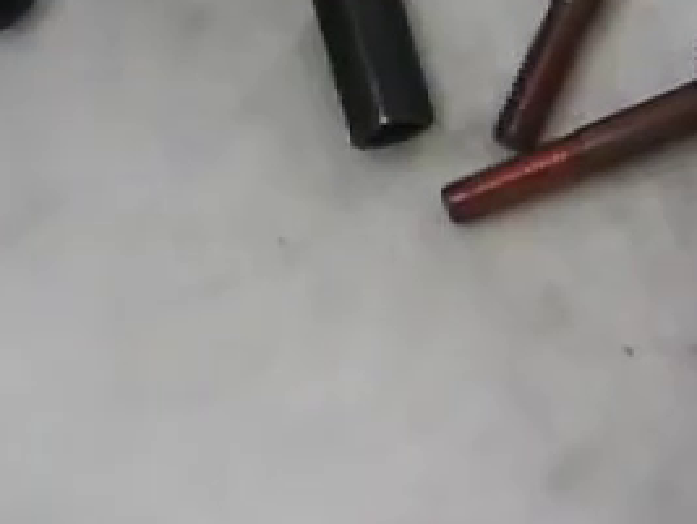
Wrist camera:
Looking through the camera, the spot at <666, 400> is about 25.4 cm away.
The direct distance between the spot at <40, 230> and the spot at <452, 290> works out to 8.9 cm.
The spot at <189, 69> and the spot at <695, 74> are 10.5 cm apart.
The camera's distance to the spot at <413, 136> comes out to 26.6 cm.
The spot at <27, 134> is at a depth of 27.9 cm.
